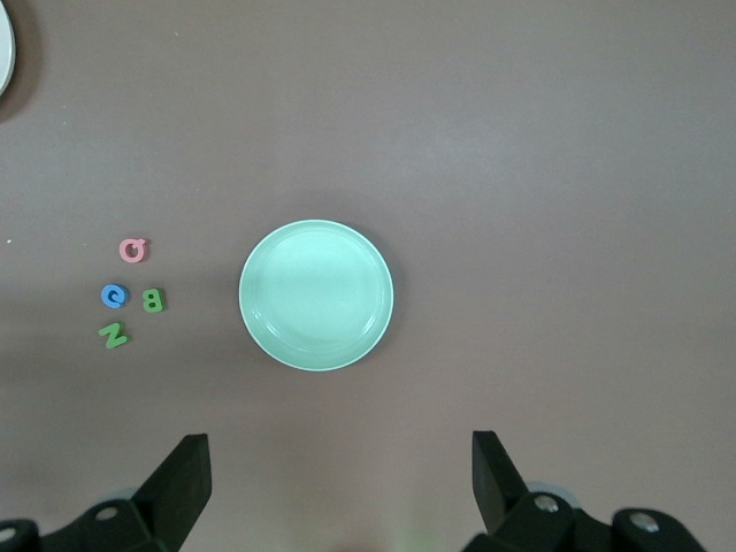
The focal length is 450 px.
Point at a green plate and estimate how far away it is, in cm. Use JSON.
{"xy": [315, 281], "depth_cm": 58.9}
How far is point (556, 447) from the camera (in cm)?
62.4
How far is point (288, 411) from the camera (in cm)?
62.2
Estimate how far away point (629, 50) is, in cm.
54.2
